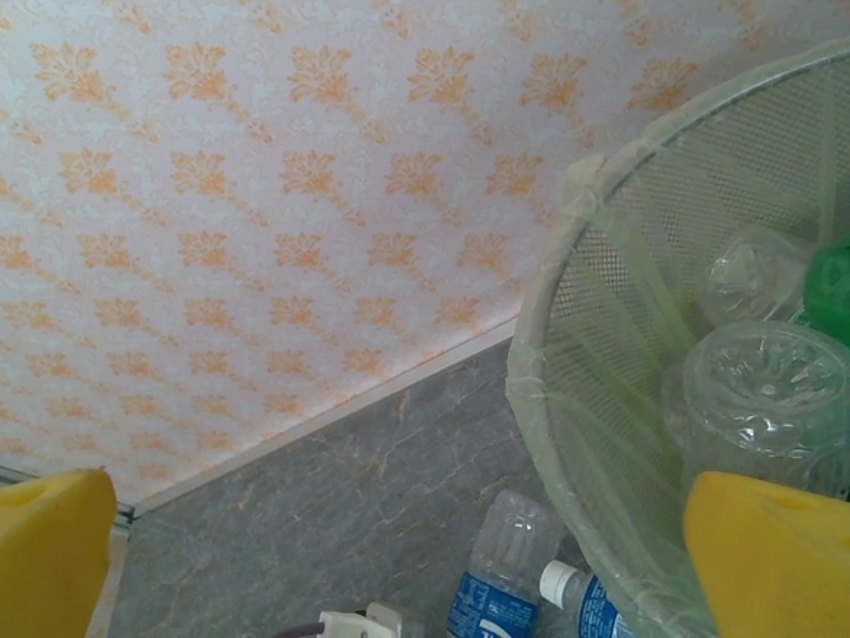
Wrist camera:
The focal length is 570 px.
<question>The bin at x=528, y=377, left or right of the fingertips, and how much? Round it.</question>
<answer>Right by 6 cm</answer>
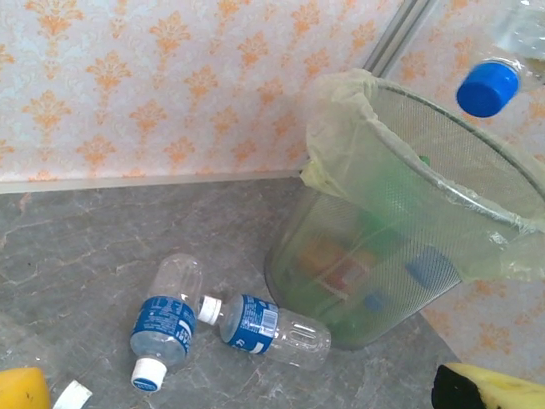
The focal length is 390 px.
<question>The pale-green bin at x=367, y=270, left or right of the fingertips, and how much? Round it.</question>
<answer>Right by 15 cm</answer>
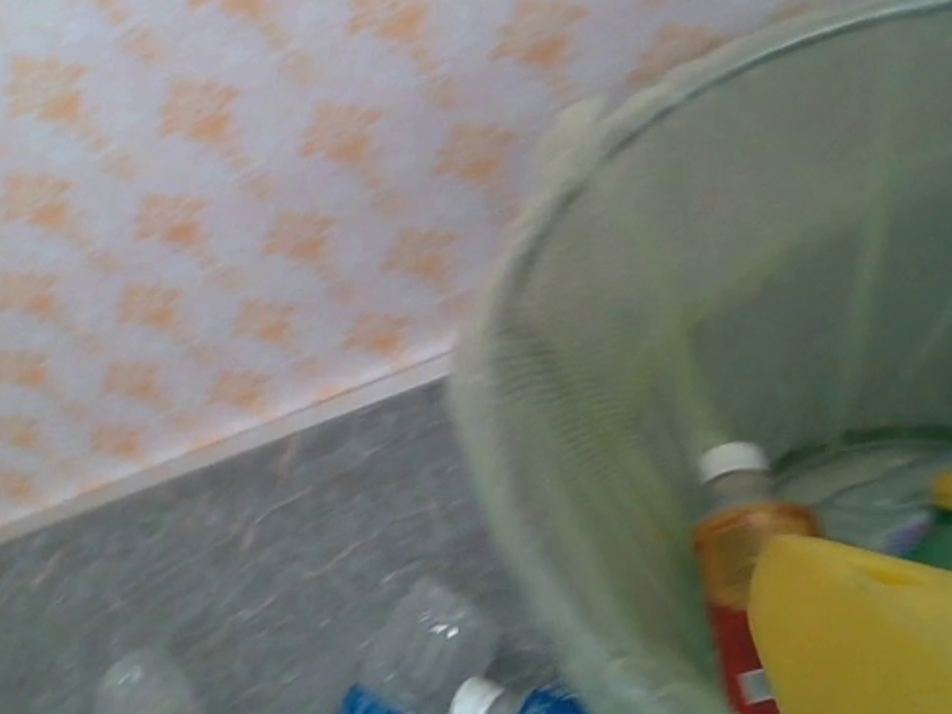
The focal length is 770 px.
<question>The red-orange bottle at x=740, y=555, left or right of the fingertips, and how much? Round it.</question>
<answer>Right by 17 cm</answer>
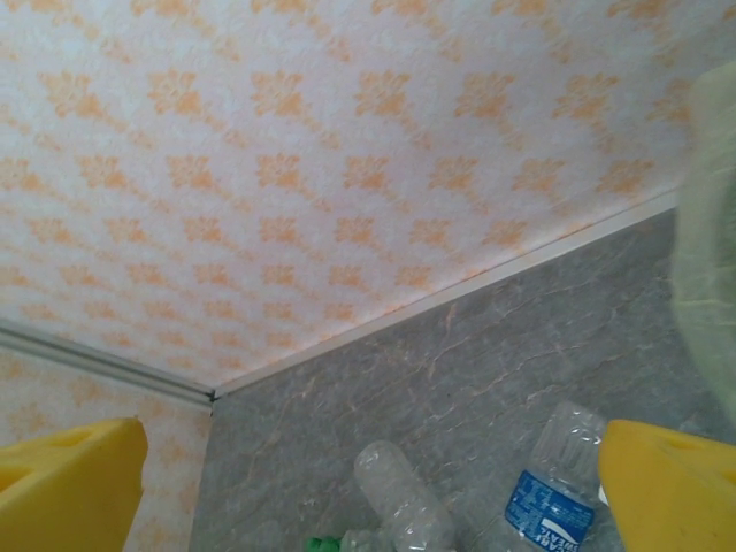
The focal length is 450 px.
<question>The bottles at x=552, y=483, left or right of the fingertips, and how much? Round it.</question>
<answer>Right by 15 cm</answer>
